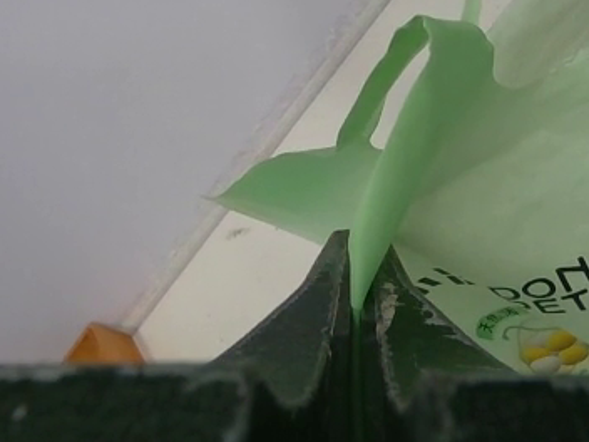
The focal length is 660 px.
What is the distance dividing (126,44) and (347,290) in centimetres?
49.5

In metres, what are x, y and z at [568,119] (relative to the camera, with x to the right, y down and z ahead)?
(0.056, -0.021, 0.128)

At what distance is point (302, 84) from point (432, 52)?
1.771ft

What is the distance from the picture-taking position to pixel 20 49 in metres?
0.52

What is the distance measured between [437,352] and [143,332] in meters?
0.64

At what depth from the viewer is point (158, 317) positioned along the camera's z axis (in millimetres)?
684

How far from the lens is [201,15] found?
565 millimetres

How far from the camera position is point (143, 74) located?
0.57 metres

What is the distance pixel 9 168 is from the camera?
567 mm

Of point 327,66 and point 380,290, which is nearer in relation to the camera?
point 380,290

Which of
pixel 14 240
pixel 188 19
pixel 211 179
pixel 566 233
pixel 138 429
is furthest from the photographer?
pixel 211 179

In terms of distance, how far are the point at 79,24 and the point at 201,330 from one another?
28.7 centimetres

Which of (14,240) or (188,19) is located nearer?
(188,19)

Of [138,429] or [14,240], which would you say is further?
[14,240]

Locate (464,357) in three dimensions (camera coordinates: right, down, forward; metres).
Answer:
(0.021, 0.016, 0.079)

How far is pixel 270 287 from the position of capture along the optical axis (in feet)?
1.90

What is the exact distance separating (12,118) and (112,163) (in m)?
0.09

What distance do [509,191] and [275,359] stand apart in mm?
73

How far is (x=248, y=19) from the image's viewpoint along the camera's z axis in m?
0.58

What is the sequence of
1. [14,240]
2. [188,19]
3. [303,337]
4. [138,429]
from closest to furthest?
[138,429] < [303,337] < [188,19] < [14,240]

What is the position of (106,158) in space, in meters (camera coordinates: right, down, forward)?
(-0.165, -0.057, 0.597)

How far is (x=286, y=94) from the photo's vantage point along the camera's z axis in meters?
0.64

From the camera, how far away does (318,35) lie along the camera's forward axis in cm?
61.9
